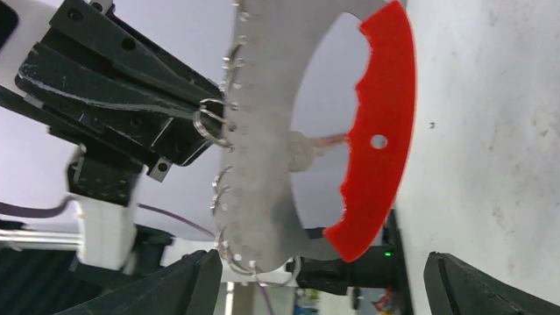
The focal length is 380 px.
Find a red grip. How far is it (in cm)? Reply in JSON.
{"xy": [386, 87], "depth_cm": 15.8}
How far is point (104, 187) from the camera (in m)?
0.365
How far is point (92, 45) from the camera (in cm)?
21.2
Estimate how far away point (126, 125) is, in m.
0.237
